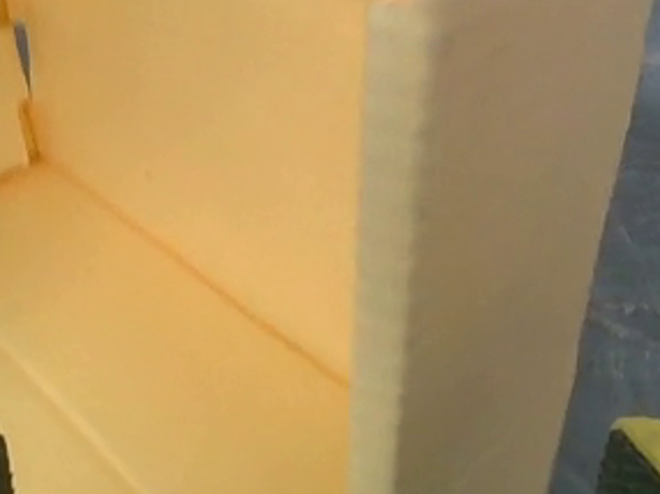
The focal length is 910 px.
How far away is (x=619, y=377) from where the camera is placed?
23.4 centimetres

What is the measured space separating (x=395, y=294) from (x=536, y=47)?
26mm

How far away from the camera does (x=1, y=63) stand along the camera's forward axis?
203 mm

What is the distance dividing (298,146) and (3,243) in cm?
8.6

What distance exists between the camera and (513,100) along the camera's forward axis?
8.2 centimetres

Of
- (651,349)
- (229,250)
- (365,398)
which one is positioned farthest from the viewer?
(651,349)

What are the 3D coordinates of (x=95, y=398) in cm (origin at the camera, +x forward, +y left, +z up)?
(17.8, 4.5, -2.9)

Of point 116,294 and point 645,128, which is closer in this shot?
point 116,294

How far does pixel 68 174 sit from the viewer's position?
21.9cm

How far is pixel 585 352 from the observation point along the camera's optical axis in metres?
0.24

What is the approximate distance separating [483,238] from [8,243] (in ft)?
0.48

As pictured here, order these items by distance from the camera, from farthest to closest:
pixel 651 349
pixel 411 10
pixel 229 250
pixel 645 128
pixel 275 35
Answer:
pixel 645 128 > pixel 651 349 > pixel 229 250 > pixel 275 35 > pixel 411 10

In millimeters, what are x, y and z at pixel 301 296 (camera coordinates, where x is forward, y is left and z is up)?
(176, 6, -9)

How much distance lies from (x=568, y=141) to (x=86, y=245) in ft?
0.45

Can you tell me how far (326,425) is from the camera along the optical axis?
0.569 feet

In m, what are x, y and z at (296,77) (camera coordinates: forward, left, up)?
(0.150, 0.006, 0.029)

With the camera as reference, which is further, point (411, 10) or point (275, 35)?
point (275, 35)

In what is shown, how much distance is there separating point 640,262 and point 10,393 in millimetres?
167

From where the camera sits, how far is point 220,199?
0.591 ft

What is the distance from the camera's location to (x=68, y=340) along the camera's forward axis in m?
0.19

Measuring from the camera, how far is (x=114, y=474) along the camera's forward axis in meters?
0.17

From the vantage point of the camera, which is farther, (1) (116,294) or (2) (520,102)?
(1) (116,294)

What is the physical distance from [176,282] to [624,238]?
13.1 centimetres
